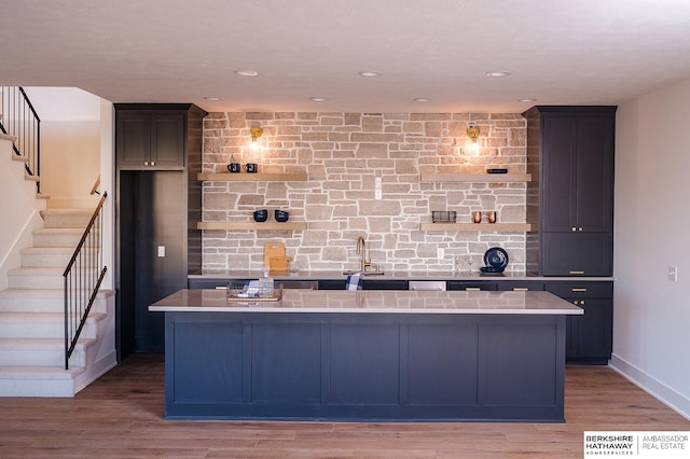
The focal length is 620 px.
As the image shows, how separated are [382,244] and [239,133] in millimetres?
2163

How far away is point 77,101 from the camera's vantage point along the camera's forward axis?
27.9 feet

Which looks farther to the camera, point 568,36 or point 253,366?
point 253,366

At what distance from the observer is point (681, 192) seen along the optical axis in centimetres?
536

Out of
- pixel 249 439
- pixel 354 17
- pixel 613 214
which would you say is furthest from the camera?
pixel 613 214

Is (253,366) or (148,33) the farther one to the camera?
(253,366)

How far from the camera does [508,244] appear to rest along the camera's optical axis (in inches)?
291

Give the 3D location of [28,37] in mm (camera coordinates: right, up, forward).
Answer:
(-2145, 1304, 4176)

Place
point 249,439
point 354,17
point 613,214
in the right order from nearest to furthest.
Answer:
point 354,17 < point 249,439 < point 613,214

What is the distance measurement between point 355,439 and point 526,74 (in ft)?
10.8

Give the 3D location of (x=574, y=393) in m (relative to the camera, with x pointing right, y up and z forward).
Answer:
(2.11, -1.51, 5.68)

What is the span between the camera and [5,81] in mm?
5582

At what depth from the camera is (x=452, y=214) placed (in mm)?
7293

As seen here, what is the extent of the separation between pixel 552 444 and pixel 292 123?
4.59 m

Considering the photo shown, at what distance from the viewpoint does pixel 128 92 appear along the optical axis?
6.09 metres

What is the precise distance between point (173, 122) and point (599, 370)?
5345 millimetres

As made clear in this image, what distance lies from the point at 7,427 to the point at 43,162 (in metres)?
4.70

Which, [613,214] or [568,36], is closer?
[568,36]

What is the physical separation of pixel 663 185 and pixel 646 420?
214 cm

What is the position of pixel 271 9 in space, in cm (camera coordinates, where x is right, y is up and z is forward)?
(-43, 129, 360)

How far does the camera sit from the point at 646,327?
6.00 meters

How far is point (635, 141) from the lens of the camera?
6.29 m

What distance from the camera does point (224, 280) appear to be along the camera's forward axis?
682 centimetres
